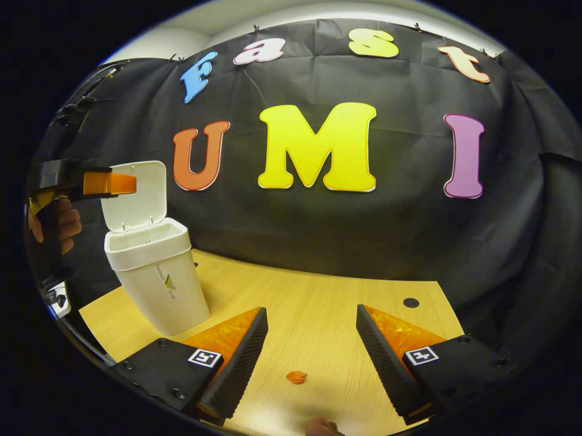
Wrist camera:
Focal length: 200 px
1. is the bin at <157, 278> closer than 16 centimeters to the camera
no
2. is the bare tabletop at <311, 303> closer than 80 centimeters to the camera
yes
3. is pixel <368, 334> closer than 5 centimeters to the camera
no
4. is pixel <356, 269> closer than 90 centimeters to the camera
yes
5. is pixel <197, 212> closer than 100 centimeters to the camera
yes
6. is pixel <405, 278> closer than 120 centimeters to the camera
yes
